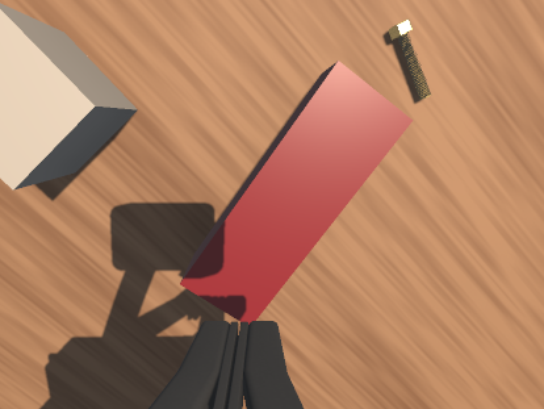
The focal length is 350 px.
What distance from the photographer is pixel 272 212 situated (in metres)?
0.151

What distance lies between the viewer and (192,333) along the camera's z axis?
0.206 m

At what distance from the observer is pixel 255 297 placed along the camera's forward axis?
16.0cm

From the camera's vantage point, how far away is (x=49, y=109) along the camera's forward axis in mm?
129

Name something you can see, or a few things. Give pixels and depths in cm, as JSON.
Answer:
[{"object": "block", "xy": [294, 193], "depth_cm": 14.9}, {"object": "bolt", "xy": [410, 57], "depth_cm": 16.9}, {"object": "cube", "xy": [24, 97], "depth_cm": 12.8}]

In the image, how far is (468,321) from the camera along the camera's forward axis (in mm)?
210

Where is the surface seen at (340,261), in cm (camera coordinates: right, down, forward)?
(3.9, 3.2, 19.9)

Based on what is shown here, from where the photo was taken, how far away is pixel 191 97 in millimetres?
176

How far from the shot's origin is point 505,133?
185mm

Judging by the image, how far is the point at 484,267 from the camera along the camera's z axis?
20.3 cm

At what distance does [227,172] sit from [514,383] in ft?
0.728

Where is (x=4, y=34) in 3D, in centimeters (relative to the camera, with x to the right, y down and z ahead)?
(-9.4, -6.0, 12.3)

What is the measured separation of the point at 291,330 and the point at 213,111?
0.132 m
